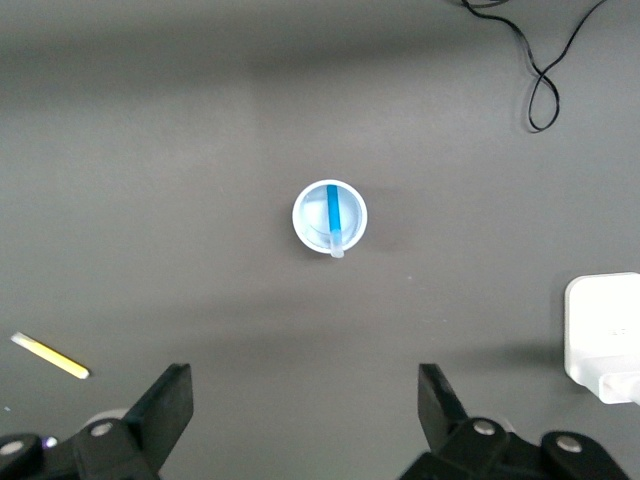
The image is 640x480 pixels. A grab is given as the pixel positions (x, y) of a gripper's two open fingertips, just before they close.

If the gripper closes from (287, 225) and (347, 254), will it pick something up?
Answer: Yes

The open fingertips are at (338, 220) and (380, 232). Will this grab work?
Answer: Yes

